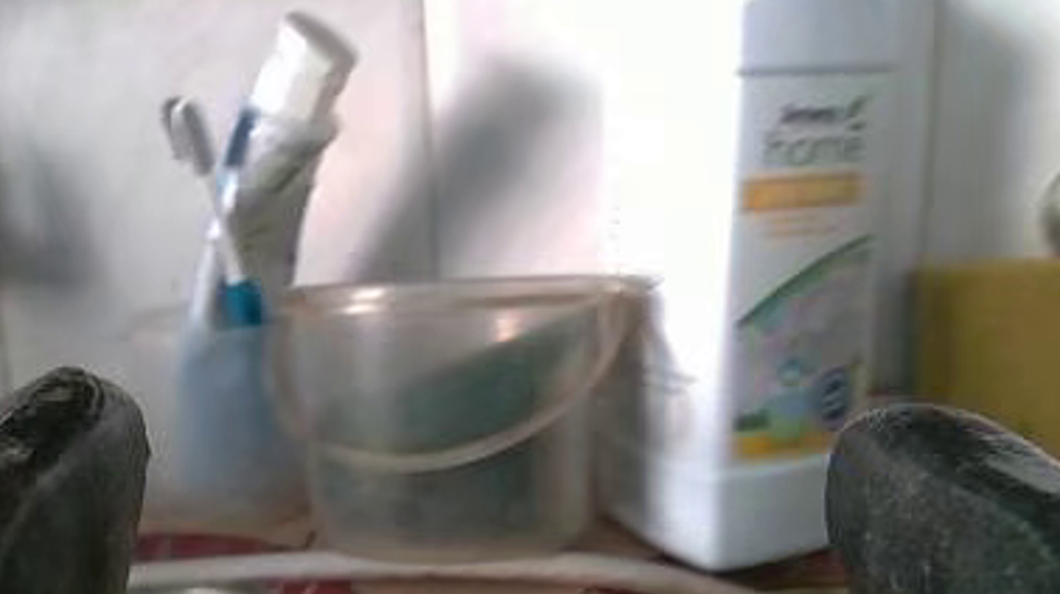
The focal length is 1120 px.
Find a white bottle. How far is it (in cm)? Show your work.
Location: (747, 93)
Edge pixels: (608, 198), (871, 220)
Size in the image = sqrt((871 - 608)^2 + (220 - 198)^2) = 264 px
Actual size: about 8.8 cm
Distance from the camera = focal length * actual size / size in the image = 1120 * 8.8 / 264 = 37.3 cm
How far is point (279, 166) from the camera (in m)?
0.385
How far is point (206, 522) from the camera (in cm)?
43.3
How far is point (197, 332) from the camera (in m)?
0.415
